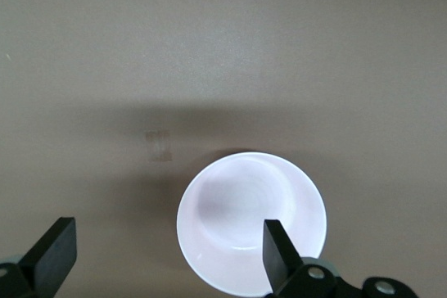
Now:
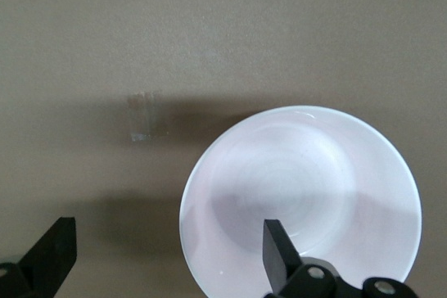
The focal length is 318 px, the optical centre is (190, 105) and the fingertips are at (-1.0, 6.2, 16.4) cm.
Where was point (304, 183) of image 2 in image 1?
[261, 199]
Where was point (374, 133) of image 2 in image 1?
[308, 180]
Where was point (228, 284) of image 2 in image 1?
[205, 263]
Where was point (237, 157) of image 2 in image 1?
[218, 178]
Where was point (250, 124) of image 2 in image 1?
[228, 157]
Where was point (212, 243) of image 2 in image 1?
[196, 235]
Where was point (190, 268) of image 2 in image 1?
[181, 249]
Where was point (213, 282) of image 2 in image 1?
[195, 261]
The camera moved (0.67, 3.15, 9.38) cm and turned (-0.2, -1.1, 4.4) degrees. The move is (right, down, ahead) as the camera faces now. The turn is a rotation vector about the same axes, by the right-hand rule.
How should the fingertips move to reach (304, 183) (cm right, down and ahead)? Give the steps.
In image 1: (261, 199)
Lens distortion: small
Corrected for the turn = (261, 199) rotated by (0.2, 1.1, -4.4) degrees = (274, 192)
Parallax in x = 274 - 304 = -30 px
Pixels from centre = 274 - 190 = 84 px
Depth = (focal length * move right - pixels from centre * move ahead) / parallax = (318 * 0.67 - 84 * 9.38) / (-30) = (213.06 - 787.92) / (-30) = -574.86 / (-30) = 19.2 cm
Right of the camera = (x - centre x) * depth / focal length = (304 - 190) * 19.2 / 318 = 6.9 cm
Down from the camera = (y - centre y) * depth / focal length = (183 - 105) * 19.2 / 318 = 4.7 cm
From the fingertips = (right, down, depth) - fingertips = (6.9, 4.7, 19.2) - (-1.0, 6.2, 16.4) = (7.9, -1.5, 2.8) cm
Would closing now pinch that exact spot? no
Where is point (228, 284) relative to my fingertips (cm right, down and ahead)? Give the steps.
In image 1: (205, 263)
Lens distortion: small
Corrected for the turn = (205, 263) rotated by (0.2, 1.1, -4.4) degrees = (223, 260)
Parallax in y = 260 - 284 = -24 px
Pixels from centre = 260 - 105 = 155 px
Depth = (focal length * move down - pixels from centre * move ahead) / parallax = (318 * 3.15 - 155 * 9.38) / (-24) = (1001.7 - 1453.9) / (-24) = -452.2 / (-24) = 18.8 cm
Right of the camera = (x - centre x) * depth / focal length = (228 - 190) * 18.8 / 318 = 2.2 cm
Down from the camera = (y - centre y) * depth / focal length = (284 - 105) * 18.8 / 318 = 10.6 cm
From the fingertips = (right, down, depth) - fingertips = (2.2, 10.6, 18.8) - (-1.0, 6.2, 16.4) = (3.2, 4.4, 2.4) cm
Would closing now pinch that exact spot? no
